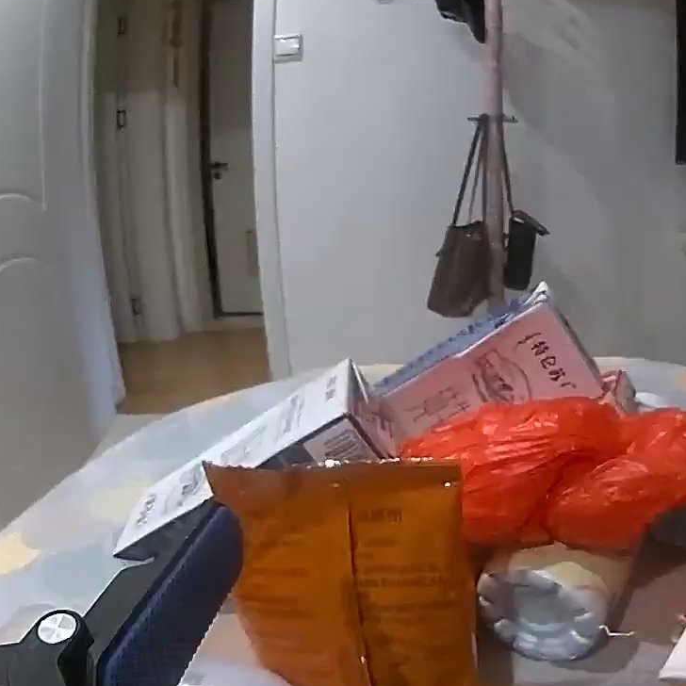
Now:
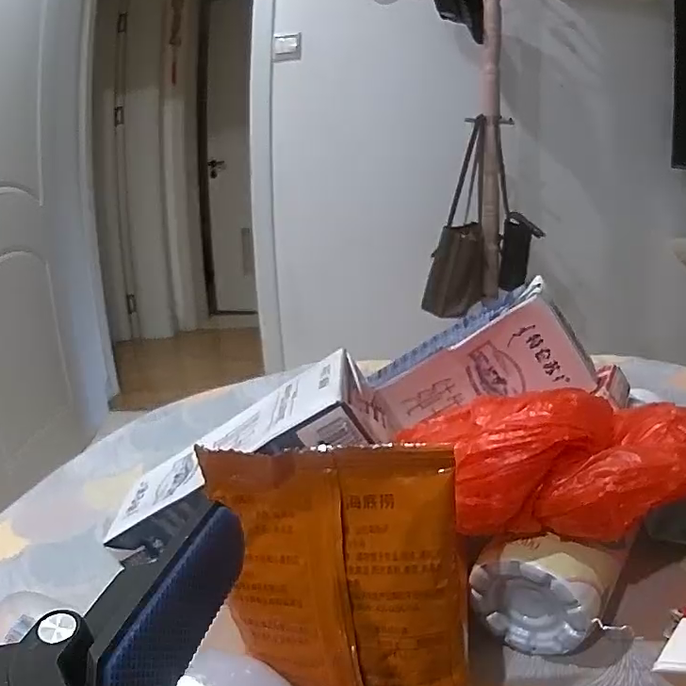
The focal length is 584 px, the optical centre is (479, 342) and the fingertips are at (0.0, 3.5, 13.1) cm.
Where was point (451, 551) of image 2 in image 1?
[459, 562]
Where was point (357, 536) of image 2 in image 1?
[366, 549]
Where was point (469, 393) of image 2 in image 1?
[476, 400]
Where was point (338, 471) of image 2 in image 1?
[346, 486]
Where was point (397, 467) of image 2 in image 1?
[404, 482]
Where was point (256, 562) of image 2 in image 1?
[267, 575]
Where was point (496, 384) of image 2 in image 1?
[502, 391]
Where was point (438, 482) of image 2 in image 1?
[445, 495]
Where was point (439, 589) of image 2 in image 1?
[448, 600]
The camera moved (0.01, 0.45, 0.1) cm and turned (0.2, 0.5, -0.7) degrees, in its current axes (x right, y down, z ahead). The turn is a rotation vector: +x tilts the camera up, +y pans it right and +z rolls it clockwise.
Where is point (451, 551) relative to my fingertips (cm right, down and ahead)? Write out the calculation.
In image 1: (459, 562)
Lens distortion: too large to triangulate
Depth ≈ 15.7 cm
Right of the camera ≈ -0.8 cm
Down from the camera ≈ 5.9 cm
Offset = (right, down, depth) - fingertips = (-0.8, 5.9, 15.7) - (0.0, 3.5, 13.1) = (-0.8, 2.4, 2.6) cm
Is that point where the fingertips would close? no
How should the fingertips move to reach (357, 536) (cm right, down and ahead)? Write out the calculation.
In image 1: (366, 549)
Lens distortion: too large to triangulate
Depth ≈ 15.4 cm
Right of the camera ≈ -3.4 cm
Down from the camera ≈ 5.4 cm
Offset = (right, down, depth) - fingertips = (-3.4, 5.4, 15.4) - (0.0, 3.5, 13.1) = (-3.4, 1.9, 2.3) cm
Is that point where the fingertips would close? no
